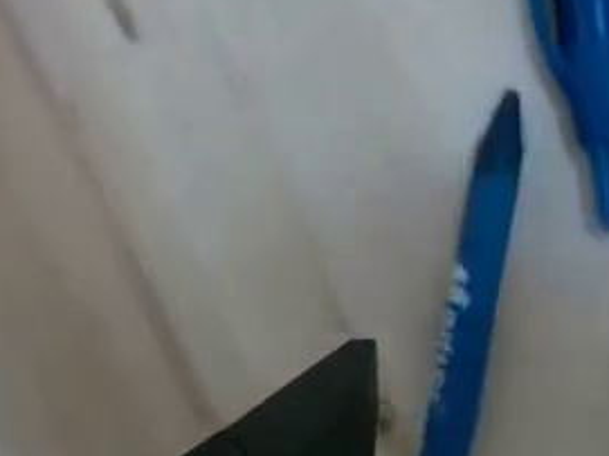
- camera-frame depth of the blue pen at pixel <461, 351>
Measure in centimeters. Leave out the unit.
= 10.9
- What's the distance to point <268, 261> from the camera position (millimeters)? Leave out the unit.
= 118
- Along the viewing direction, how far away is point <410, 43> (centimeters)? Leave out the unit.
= 11.5
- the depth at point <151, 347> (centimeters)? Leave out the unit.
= 12.1
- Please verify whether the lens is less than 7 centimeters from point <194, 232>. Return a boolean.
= false
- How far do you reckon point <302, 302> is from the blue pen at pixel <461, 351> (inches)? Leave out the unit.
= 1.0
